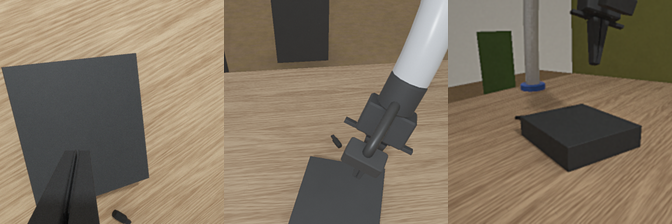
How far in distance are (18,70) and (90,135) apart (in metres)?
0.11

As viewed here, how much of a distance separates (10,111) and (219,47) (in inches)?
14.21

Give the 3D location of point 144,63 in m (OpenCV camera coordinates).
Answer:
(0.051, -0.076, 0.252)

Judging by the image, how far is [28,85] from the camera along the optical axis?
0.526ft

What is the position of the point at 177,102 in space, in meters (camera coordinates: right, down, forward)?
(0.114, -0.017, 0.285)

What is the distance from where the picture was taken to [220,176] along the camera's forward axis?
1.145 ft

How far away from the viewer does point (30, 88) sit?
0.16 m

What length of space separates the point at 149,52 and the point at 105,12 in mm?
88

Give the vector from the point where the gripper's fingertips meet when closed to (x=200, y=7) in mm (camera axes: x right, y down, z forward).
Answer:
(165, -201, 191)

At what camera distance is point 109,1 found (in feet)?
0.72

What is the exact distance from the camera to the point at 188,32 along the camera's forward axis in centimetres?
27.4

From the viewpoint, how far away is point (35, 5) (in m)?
0.19

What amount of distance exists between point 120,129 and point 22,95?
0.12 m

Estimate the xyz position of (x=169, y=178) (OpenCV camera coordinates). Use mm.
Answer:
(105, 123, 301)

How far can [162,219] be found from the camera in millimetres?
307

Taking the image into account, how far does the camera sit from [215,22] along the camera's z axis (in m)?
0.29

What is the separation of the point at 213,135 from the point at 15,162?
0.35 metres

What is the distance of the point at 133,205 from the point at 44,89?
246 mm

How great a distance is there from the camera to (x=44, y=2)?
7.52 inches
